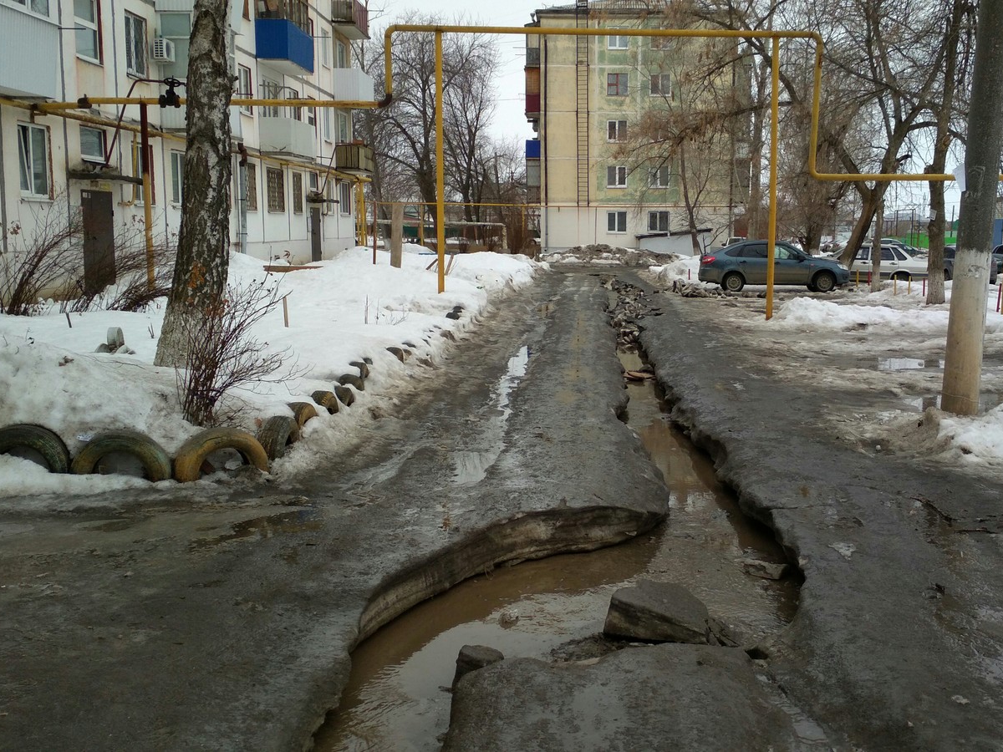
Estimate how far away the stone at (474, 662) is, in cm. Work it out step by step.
Endpoints: (452, 685), (503, 654)
Real size ≈ 26.2 cm
Size in the image = √((503 - 452)² + (685 - 654)²) = 60 px
Focal length ≈ 960 px
Depth = focal length × real size / size in the image = 960 × 26.2 / 60 = 419.2 cm
